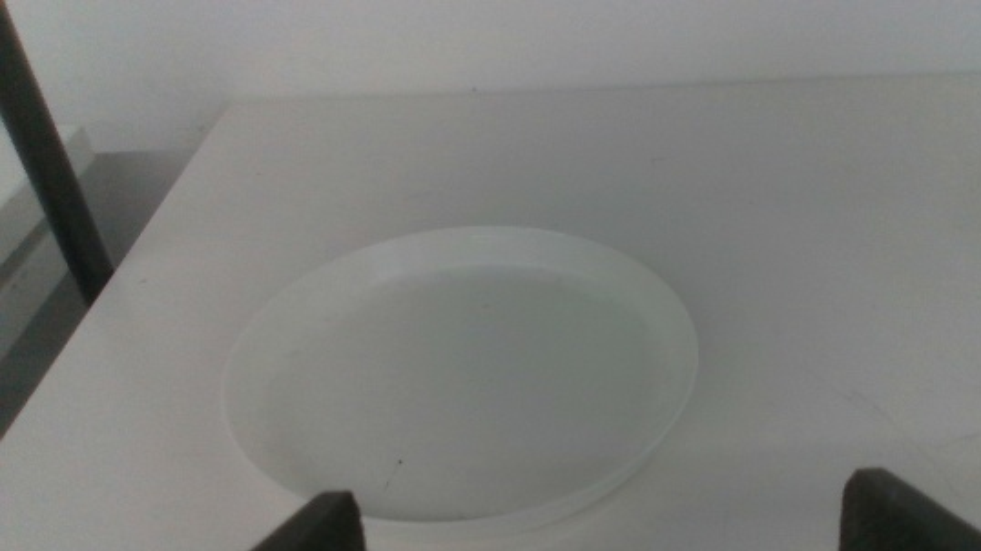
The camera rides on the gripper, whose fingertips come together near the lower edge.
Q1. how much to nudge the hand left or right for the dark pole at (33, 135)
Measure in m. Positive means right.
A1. -0.246

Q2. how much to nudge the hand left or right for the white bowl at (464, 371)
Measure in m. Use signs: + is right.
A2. -0.054

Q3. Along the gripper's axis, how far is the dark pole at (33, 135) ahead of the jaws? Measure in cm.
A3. 27.2

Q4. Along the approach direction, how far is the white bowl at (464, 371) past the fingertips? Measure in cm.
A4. 21.8

